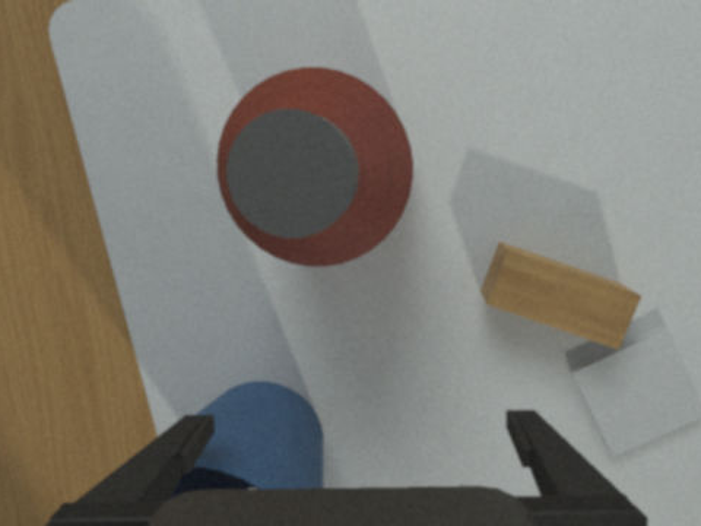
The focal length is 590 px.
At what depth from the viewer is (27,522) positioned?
0.307 meters

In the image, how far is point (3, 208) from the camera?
27.8cm

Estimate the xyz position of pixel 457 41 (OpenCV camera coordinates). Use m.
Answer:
(0.045, -0.092, 0.244)

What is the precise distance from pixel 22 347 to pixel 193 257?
9.4 centimetres

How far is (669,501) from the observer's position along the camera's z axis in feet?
0.893

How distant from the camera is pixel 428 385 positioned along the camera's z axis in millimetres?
273

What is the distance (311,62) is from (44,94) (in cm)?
11.7

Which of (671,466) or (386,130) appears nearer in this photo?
(386,130)

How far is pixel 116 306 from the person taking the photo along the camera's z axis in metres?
0.282

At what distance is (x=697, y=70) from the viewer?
23.7cm

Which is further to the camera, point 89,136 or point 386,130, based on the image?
point 89,136

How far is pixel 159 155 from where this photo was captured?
0.265 m

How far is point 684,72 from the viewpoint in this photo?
0.237 meters

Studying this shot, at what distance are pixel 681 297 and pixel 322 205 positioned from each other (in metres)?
0.193

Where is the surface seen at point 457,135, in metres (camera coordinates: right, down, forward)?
(0.046, -0.055, 0.251)

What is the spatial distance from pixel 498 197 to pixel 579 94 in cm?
5.4

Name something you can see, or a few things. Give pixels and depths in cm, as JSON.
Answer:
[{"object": "bottle", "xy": [314, 167], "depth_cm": 13.9}, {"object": "cup", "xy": [259, 441], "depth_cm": 21.0}, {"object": "block", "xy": [560, 295], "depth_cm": 23.6}]

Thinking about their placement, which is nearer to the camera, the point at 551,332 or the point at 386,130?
the point at 386,130
